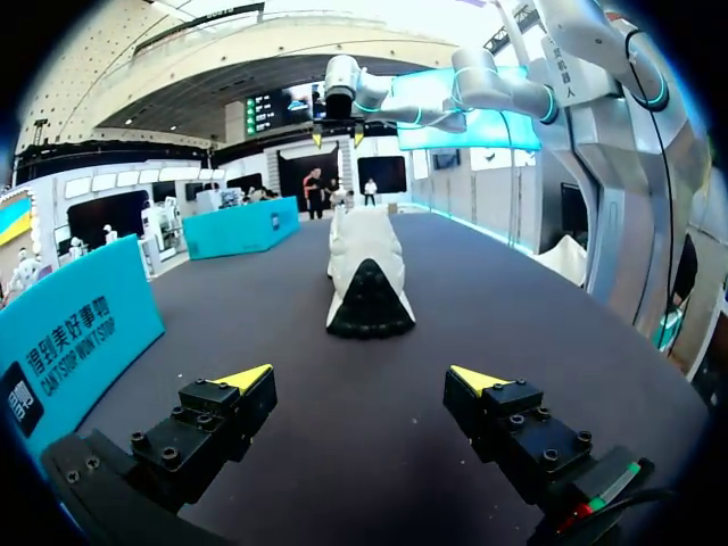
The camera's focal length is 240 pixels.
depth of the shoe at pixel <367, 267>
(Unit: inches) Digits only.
8
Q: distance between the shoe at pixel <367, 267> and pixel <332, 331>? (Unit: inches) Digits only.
3
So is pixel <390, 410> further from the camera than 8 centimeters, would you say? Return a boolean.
true
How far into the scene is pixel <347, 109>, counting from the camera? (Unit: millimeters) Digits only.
506
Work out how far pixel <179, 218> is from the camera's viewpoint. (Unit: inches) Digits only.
195
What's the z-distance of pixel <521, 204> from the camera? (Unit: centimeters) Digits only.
306
